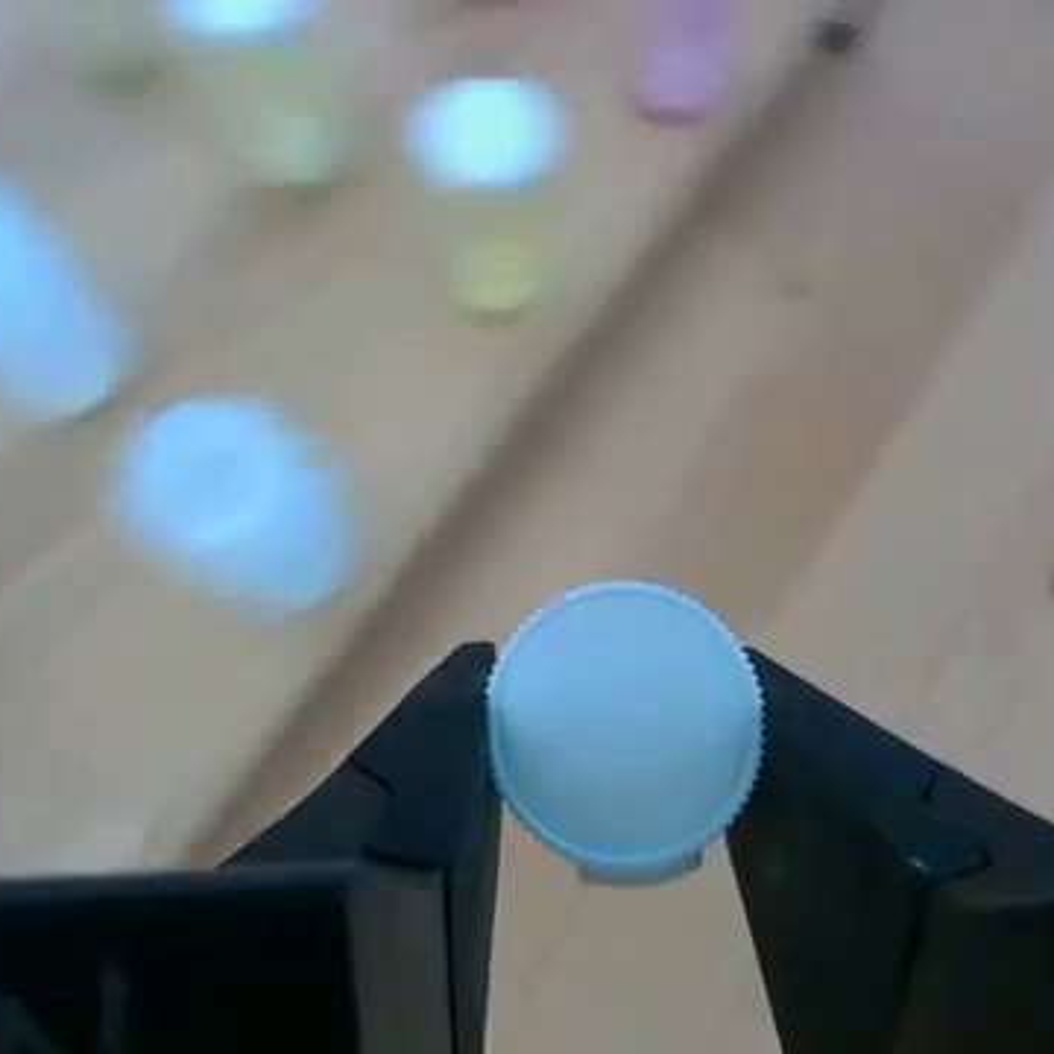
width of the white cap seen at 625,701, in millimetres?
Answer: 26
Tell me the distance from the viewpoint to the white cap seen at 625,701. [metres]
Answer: 0.088
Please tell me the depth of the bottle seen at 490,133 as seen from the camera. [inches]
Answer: 7.7
